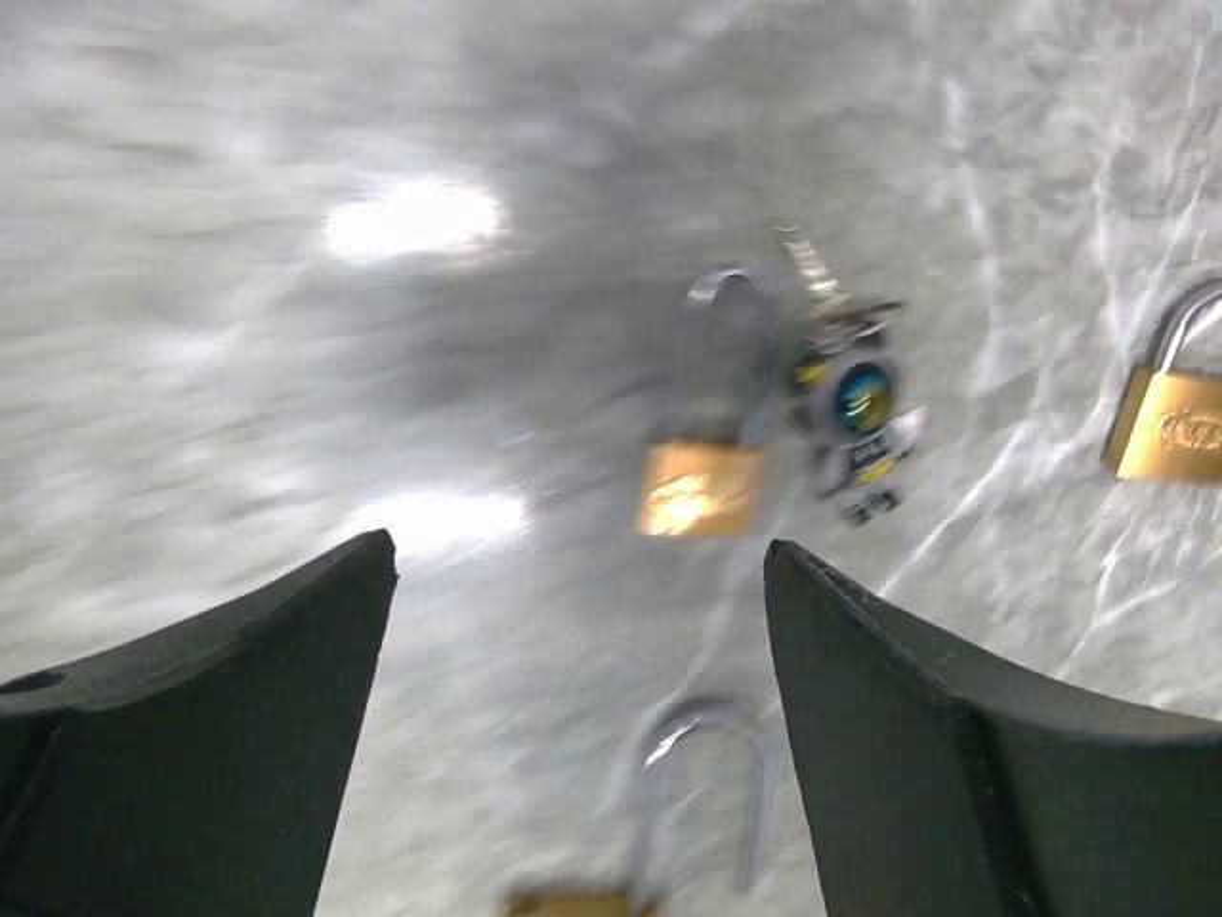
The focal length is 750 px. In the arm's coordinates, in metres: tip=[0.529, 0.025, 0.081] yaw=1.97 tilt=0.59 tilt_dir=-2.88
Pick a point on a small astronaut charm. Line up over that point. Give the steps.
Small astronaut charm: pixel (846, 373)
Spot straight below the gripper: (569, 458)
Offset right in the picture ≈ 0.068 m
Offset up in the picture ≈ 0.028 m
Picture right, in the arm's axes = (cos(yaw), sin(yaw)) = (cos(1.97), sin(1.97)) = (-0.389, 0.921)
Picture up, in the arm's axes = (-sin(yaw), cos(yaw)) = (-0.921, -0.389)
Move = offset right * picture right + offset up * picture up = 0.068 * (-0.389, 0.921) + 0.028 * (-0.921, -0.389) = (-0.052, 0.052) m
Goal = tip + move = (0.529, 0.025) + (-0.052, 0.052) = (0.477, 0.077) m
Distance to move = sqrt((-0.052)^2 + 0.052^2) = 0.074 m
Lined up before the move (within 0.02 m)? 0.074 >= 0.02, so no
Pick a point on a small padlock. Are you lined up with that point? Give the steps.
Small padlock: pixel (701, 482)
Spot straight below the gripper: (569, 458)
Offset right in the picture ≈ 0.036 m
Offset up in the picture ≈ -0.005 m
Picture right, in the arm's axes = (cos(yaw), sin(yaw)) = (cos(1.97), sin(1.97)) = (-0.389, 0.921)
Picture up, in the arm's axes = (-sin(yaw), cos(yaw)) = (-0.921, -0.389)
Move = offset right * picture right + offset up * picture up = 0.036 * (-0.389, 0.921) + (-0.005) * (-0.921, -0.389) = (-0.009, 0.035) m
Goal = tip + move = (0.529, 0.025) + (-0.009, 0.035) = (0.520, 0.060) m
Distance to move = sqrt((-0.009)^2 + 0.035^2) = 0.036 m
Lined up (within 0.02 m)? 0.036 >= 0.02, so no
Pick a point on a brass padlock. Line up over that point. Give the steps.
Brass padlock: pixel (1165, 438)
Spot straight below the gripper: (569, 458)
Offset right in the picture ≈ 0.170 m
Offset up in the picture ≈ 0.006 m
Picture right, in the arm's axes = (cos(yaw), sin(yaw)) = (cos(1.97), sin(1.97)) = (-0.389, 0.921)
Picture up, in the arm's axes = (-sin(yaw), cos(yaw)) = (-0.921, -0.389)
Move = offset right * picture right + offset up * picture up = 0.170 * (-0.389, 0.921) + 0.006 * (-0.921, -0.389) = (-0.072, 0.154) m
Goal = tip + move = (0.529, 0.025) + (-0.072, 0.154) = (0.457, 0.179) m
Distance to move = sqrt((-0.072)^2 + 0.154^2) = 0.170 m
Lined up before the move (within 0.02 m)? 0.170 >= 0.02, so no
